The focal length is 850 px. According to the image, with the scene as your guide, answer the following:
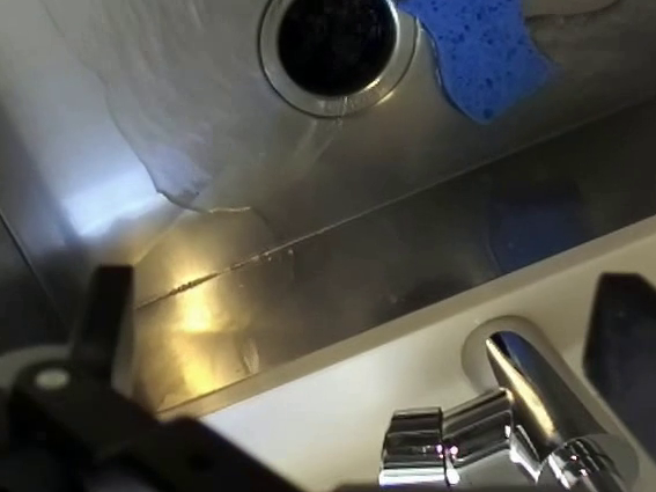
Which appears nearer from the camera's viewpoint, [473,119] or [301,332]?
[301,332]

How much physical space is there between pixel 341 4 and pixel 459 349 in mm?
252

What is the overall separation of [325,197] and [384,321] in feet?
0.454

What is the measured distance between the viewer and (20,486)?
0.111 meters

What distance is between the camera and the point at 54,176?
2.006 feet

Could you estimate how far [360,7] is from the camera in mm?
606

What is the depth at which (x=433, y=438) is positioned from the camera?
1.576 feet

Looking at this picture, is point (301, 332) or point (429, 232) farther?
point (429, 232)

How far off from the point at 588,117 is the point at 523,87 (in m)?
0.069

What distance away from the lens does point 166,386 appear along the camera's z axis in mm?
602

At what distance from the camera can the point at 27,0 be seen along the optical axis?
555 mm

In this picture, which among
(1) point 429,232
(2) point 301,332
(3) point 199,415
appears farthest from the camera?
(1) point 429,232

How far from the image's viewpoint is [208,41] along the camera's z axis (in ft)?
1.947

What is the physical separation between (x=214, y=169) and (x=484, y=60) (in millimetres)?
210

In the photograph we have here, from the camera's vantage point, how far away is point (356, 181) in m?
0.661

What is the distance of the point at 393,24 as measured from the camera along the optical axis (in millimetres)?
616

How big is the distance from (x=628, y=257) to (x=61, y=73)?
389 mm

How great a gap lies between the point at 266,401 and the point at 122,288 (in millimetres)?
394

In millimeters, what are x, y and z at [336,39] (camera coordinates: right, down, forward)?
(5, -148, 612)

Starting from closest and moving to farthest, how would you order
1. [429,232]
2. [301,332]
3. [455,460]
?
[455,460], [301,332], [429,232]

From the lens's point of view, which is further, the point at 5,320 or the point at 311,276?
the point at 311,276

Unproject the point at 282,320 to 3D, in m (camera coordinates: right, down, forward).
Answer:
(-0.033, 0.053, 0.611)

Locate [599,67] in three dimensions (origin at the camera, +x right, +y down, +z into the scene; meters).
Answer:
(0.198, -0.133, 0.661)
